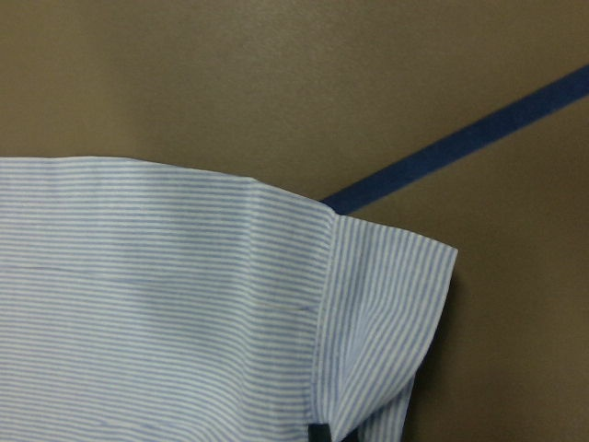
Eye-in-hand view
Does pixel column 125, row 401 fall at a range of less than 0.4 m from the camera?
yes
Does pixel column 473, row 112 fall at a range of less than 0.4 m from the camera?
yes
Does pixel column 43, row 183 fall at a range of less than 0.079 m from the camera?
no
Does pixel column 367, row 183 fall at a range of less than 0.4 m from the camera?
yes
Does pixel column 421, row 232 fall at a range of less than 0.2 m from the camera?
yes
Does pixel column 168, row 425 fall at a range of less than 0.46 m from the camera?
yes
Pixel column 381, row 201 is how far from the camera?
The range from the camera to pixel column 381, row 201 is 0.170 m.
